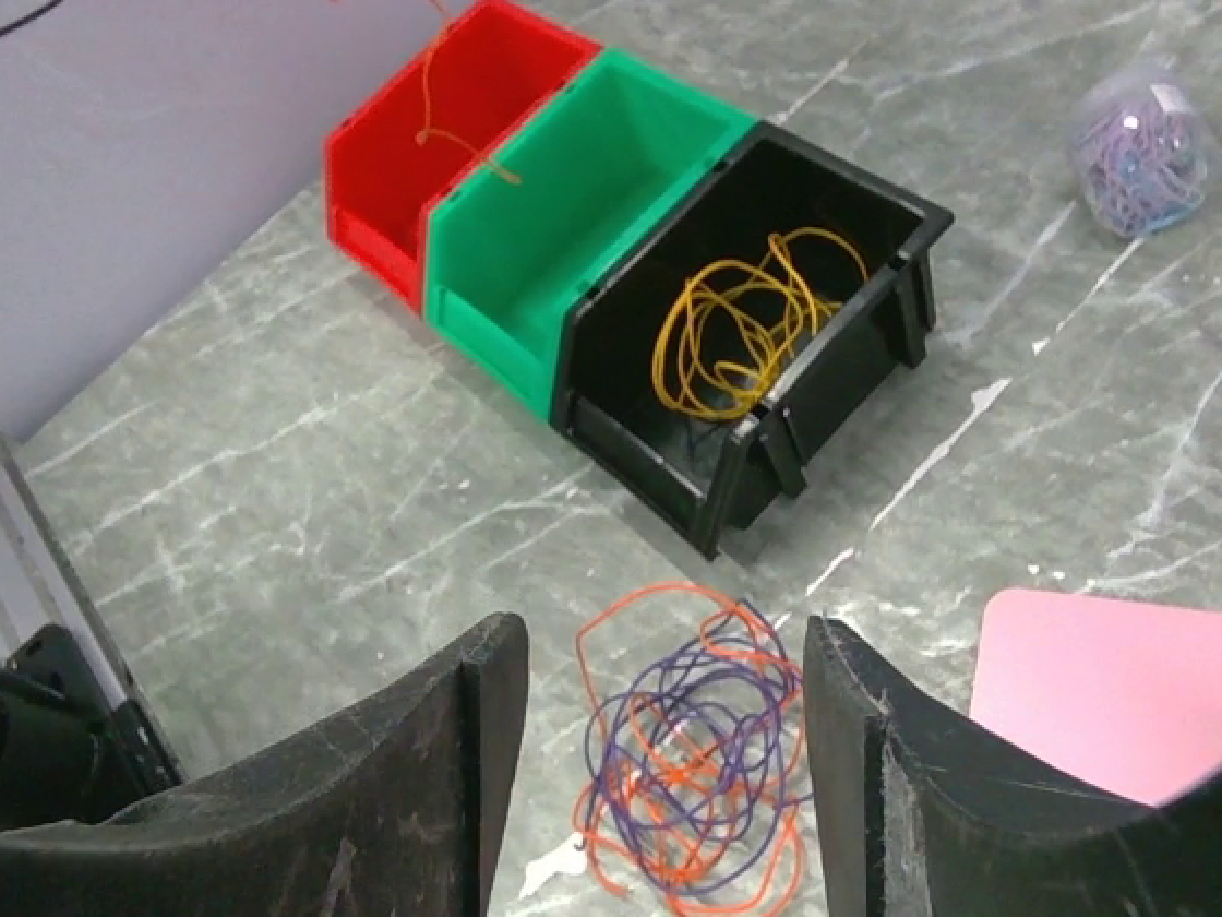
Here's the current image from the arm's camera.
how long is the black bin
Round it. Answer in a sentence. The longest side of the black bin is approximately 19 cm.
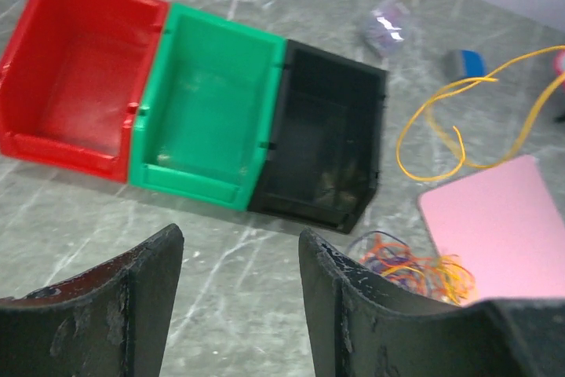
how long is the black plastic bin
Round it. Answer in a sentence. The longest side of the black plastic bin is approximately 18 cm.
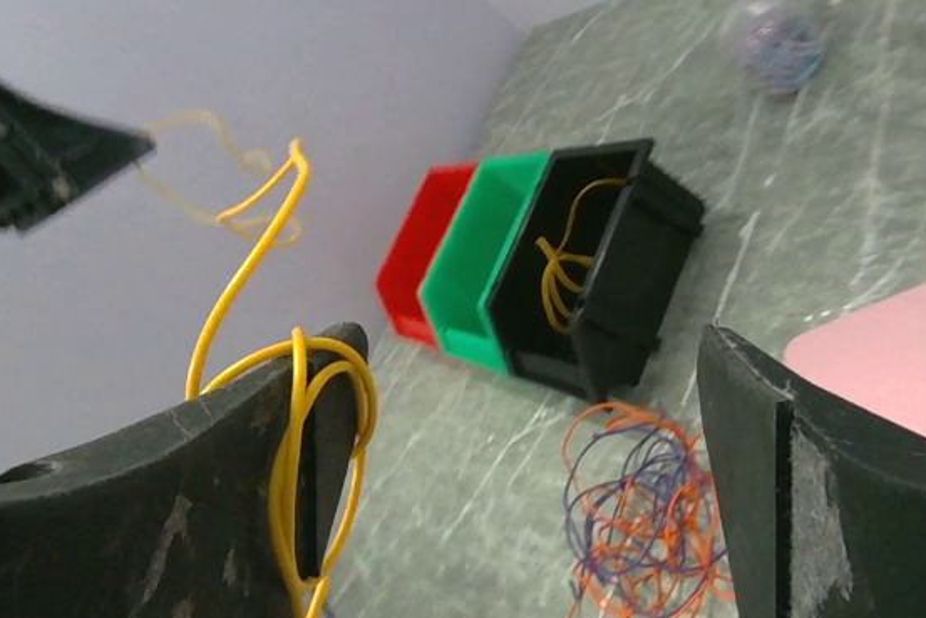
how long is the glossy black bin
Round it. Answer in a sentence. The longest side of the glossy black bin is approximately 19 cm.
